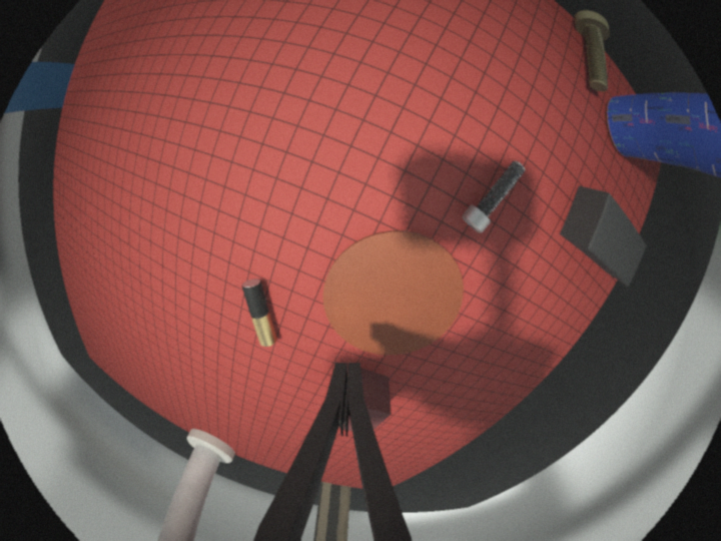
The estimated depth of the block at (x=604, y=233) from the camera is 3.9 inches.
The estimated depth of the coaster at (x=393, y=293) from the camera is 6.1 inches.
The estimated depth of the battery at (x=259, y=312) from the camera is 6.1 inches.
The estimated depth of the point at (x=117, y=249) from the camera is 6.0 inches.
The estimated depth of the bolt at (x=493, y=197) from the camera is 4.8 inches.
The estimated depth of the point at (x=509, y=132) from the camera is 4.4 inches.
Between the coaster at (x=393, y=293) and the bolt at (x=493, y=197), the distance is 3.4 inches.
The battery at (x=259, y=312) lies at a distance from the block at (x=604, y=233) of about 9.5 inches.
